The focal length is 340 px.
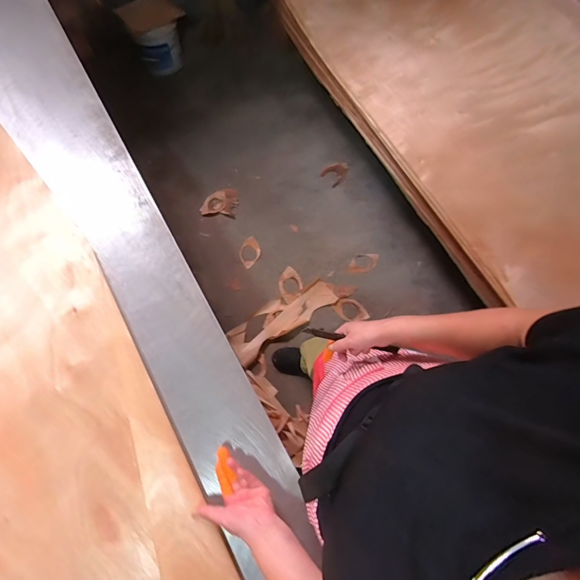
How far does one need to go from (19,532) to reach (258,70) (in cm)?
237.9

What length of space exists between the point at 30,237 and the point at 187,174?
1082mm

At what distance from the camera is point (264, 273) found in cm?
155.5

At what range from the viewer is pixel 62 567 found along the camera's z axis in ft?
1.72

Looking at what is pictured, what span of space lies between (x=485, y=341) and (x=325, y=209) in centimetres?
133.0

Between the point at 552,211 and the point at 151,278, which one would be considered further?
the point at 552,211

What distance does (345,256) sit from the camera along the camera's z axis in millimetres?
1573

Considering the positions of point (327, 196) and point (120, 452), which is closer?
point (120, 452)

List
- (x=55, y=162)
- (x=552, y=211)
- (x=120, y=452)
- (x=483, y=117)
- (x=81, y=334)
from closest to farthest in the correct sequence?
(x=120, y=452)
(x=81, y=334)
(x=55, y=162)
(x=552, y=211)
(x=483, y=117)

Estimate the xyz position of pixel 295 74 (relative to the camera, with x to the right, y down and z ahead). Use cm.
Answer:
(3.5, -129.0, 202.0)

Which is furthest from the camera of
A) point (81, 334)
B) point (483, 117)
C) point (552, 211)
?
point (483, 117)

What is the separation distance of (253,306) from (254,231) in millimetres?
371

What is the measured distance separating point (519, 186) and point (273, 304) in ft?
3.29

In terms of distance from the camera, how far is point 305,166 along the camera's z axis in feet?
5.74

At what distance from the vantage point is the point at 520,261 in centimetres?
115.8

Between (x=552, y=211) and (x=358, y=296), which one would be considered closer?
(x=552, y=211)

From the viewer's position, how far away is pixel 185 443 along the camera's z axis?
592 mm

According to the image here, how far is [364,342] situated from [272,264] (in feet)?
3.44

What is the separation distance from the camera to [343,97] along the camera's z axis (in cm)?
151.7

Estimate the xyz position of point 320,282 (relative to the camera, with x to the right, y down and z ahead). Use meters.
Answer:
(0.135, -0.036, 1.517)

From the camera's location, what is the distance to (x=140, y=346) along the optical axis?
2.115 feet

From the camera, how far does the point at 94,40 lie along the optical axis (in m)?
1.74

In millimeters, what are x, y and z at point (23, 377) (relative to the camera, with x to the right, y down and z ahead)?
(-487, 159, 615)
